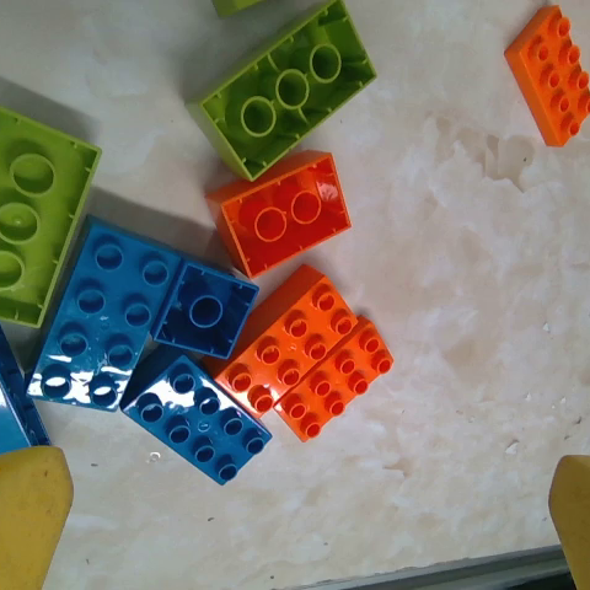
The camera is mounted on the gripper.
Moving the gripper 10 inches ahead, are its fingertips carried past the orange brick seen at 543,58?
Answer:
yes
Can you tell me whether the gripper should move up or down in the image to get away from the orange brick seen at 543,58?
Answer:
down
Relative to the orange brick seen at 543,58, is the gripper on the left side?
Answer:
yes
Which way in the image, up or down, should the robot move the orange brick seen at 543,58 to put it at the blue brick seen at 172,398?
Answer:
down
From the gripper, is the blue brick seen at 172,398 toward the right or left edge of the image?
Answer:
left
